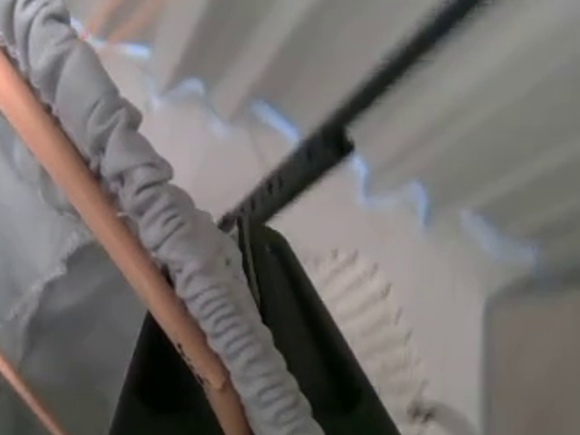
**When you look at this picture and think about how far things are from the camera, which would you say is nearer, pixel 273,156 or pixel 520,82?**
pixel 520,82

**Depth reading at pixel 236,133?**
~1.44 m

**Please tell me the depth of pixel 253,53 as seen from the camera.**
~1.26 m

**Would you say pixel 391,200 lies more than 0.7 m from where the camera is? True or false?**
true

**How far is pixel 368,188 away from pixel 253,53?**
~0.50 m

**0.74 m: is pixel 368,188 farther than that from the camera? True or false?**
true

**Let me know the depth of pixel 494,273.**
~1.70 m

